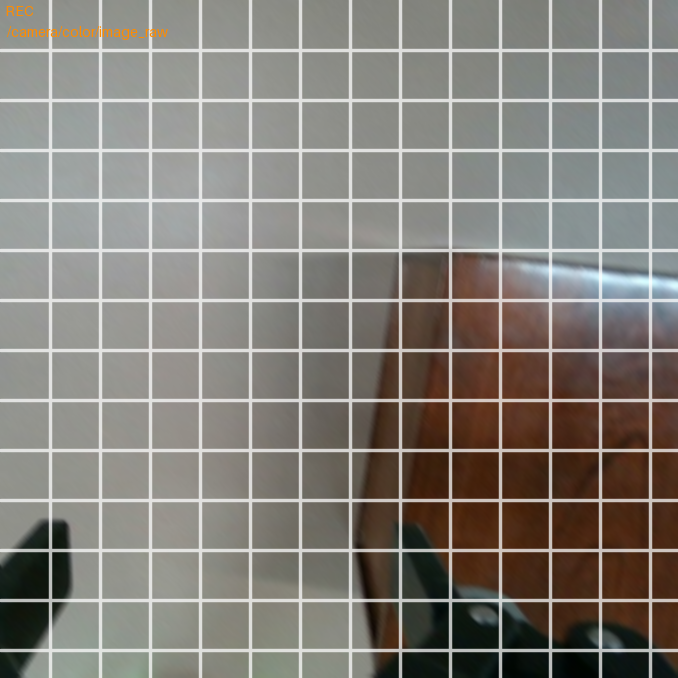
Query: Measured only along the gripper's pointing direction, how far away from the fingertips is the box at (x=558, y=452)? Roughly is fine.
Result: 23 cm
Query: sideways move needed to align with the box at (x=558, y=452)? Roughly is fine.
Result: 23 cm to the right
